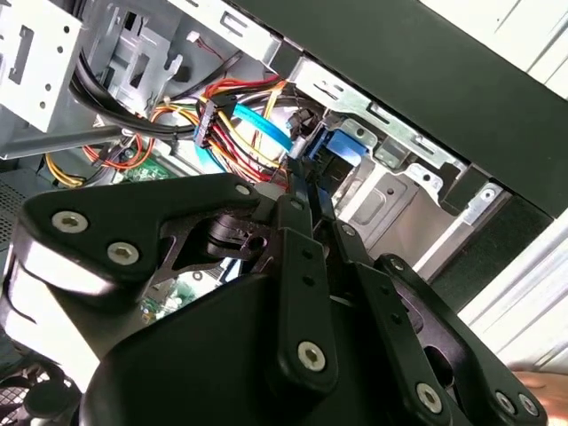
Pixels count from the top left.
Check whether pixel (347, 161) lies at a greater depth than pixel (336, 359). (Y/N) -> Y
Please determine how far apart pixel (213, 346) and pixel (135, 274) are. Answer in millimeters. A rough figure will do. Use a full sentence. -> The vector from pixel (213, 346) to pixel (135, 274) has a length of 20 millimeters.
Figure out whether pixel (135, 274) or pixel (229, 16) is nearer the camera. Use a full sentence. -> Of pixel (229, 16) and pixel (135, 274), the camera is closer to pixel (135, 274).
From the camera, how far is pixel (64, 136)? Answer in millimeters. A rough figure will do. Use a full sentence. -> From the viewpoint of this photo, pixel (64, 136) is 250 millimeters away.
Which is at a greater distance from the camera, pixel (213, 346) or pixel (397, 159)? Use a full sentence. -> Comparing pixel (213, 346) with pixel (397, 159), the object at greater depth is pixel (397, 159).
